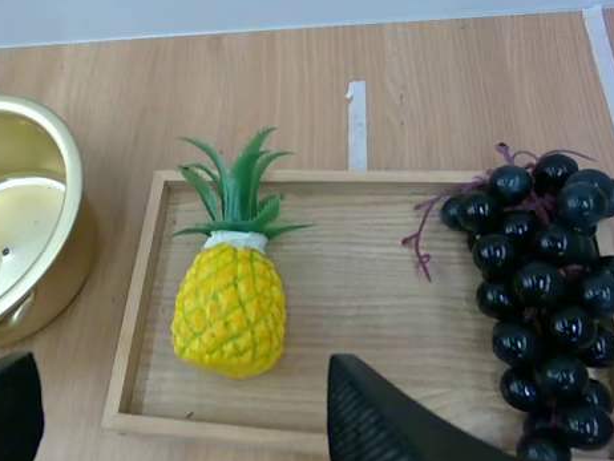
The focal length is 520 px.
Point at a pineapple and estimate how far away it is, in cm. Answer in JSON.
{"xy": [230, 300], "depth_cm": 24.2}
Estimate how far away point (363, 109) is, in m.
0.36
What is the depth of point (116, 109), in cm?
40.0
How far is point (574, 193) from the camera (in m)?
0.24
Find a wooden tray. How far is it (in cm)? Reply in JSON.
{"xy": [360, 298], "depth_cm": 29.2}
